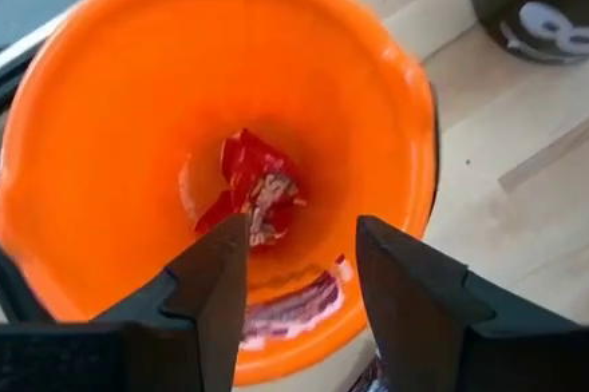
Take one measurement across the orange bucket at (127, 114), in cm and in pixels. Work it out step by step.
True size ≈ 16.8 cm
Edges: (20, 84), (423, 232)
Apparent size = sqrt((423 - 20)^2 + (232 - 84)^2) = 429 px
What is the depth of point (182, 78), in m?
0.242
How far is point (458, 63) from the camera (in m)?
0.296
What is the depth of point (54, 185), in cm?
18.4
